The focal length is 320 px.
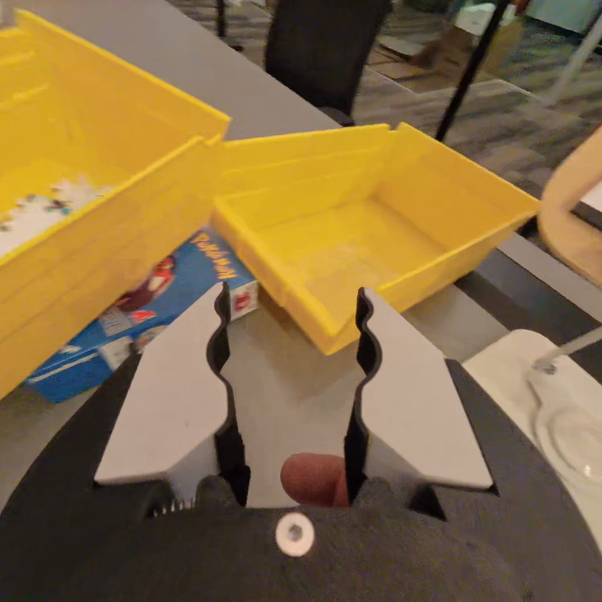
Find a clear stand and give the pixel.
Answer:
(589, 451)

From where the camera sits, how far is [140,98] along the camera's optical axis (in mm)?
273

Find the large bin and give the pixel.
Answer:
(52,260)

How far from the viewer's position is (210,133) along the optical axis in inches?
10.15

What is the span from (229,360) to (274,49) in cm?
123.2

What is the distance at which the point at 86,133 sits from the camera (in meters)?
0.334

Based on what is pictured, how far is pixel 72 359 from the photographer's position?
22.8 cm

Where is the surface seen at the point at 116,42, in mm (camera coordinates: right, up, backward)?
(-457, 633, -810)

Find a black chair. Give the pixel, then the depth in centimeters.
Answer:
(324,24), 97.0 centimeters

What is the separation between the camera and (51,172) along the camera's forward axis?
321 millimetres

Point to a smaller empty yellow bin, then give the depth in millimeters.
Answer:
(459,203), 397 millimeters

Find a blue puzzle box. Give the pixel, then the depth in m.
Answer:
(145, 317), 0.257 m

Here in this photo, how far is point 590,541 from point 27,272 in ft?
0.759

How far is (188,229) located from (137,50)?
0.794 metres

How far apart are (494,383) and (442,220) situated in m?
0.214

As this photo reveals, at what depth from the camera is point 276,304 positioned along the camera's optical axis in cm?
34.7

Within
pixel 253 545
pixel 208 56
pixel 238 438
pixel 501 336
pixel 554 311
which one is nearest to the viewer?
pixel 253 545

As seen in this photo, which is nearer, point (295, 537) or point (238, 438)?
point (295, 537)

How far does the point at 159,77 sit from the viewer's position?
713 millimetres

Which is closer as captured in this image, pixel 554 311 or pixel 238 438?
pixel 238 438

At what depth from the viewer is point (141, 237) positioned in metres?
0.235

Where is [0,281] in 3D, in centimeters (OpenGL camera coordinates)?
(-15.0, 0.9, -15.5)
